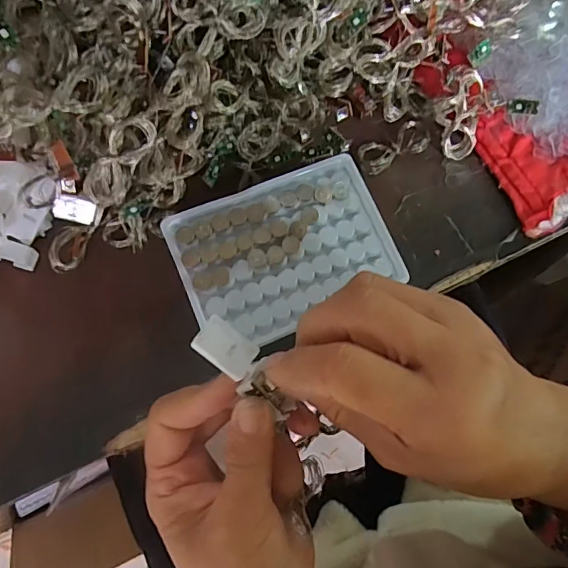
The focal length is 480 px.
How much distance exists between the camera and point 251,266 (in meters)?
0.29

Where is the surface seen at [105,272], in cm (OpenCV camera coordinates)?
(-11.7, -0.8, 31.3)

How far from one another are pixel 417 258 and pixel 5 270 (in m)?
0.27

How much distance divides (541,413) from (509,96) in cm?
25.0

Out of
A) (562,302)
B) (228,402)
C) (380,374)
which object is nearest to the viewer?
(380,374)

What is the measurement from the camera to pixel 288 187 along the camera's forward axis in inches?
12.10

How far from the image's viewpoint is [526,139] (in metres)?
0.34

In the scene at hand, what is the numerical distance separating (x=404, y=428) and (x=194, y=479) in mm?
110

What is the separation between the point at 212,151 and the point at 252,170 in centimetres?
3.0

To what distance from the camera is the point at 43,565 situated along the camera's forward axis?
70.8 cm

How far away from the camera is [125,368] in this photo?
0.986 feet

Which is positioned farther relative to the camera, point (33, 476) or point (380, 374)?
point (33, 476)

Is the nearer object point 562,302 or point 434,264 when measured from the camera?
point 434,264

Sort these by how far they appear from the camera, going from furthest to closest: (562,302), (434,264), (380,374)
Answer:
1. (562,302)
2. (434,264)
3. (380,374)

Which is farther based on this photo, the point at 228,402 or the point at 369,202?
the point at 369,202

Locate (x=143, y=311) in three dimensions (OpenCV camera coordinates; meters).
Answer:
(-0.091, 0.018, 0.312)

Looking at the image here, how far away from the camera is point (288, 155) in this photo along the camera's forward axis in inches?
12.81

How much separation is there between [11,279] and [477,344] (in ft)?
0.93

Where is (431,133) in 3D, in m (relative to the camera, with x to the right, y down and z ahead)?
(0.106, -0.108, 0.343)

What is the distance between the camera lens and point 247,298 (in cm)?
29.1

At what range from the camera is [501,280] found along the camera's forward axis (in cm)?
83.0

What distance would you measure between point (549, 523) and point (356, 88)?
28.8 centimetres

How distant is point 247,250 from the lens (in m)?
0.29
